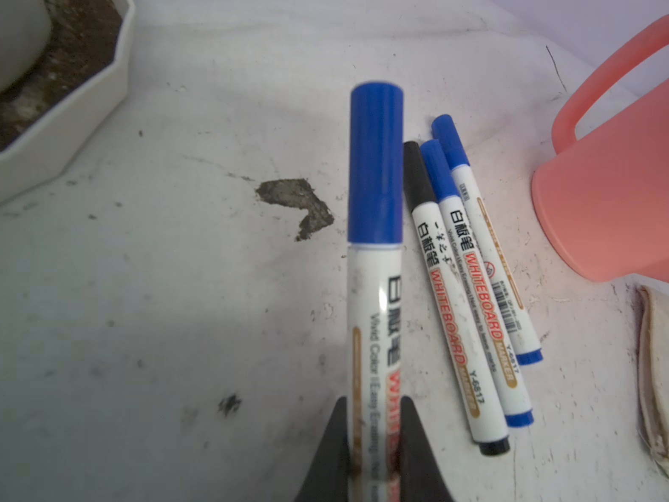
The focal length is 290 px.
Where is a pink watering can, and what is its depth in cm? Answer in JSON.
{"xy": [662, 199], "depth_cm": 15.1}
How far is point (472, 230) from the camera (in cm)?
14.9
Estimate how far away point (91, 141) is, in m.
0.095
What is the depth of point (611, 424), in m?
0.162
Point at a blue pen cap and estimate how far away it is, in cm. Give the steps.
Position in the image: (376, 100)
Endpoints: (349, 162), (403, 163)
Size in pixels = sqrt((403 - 349)**2 + (163 - 162)**2) = 54 px
Real size ~ 1.2 cm
Depth = focal length * real size / size in pixels = 290 * 1.2 / 54 = 6.4 cm
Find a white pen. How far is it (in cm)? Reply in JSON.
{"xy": [512, 392], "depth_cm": 12.4}
